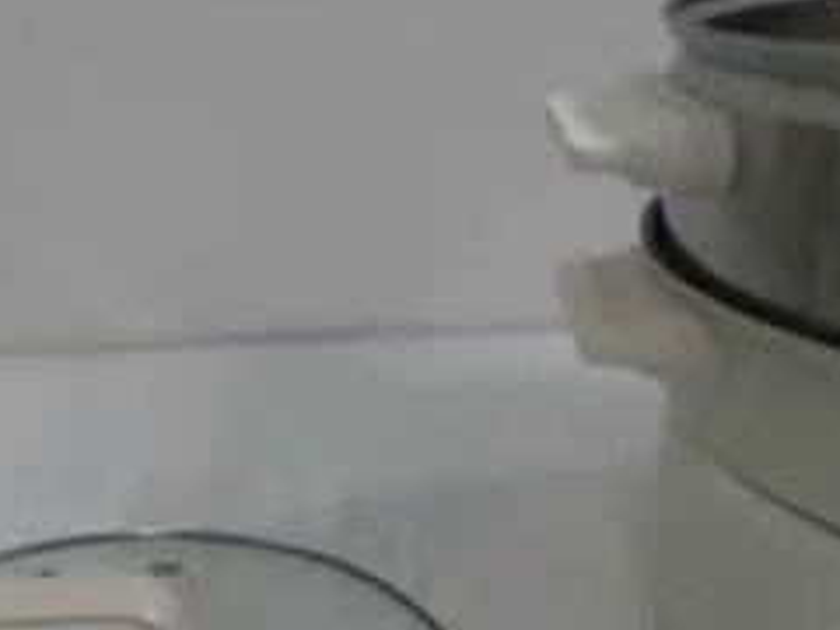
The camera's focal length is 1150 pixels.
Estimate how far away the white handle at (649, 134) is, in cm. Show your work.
Physical span ≈ 5.1 cm
Edge pixels: (554, 134), (733, 134)
Span in pixels = 733 − 554 = 179 px
Distance from the camera = focal length × physical span ÷ span in pixels = 1150 × 5.1 ÷ 179 = 32.8 cm
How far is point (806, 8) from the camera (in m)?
0.434
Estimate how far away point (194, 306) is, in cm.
71.9
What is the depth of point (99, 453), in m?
0.599
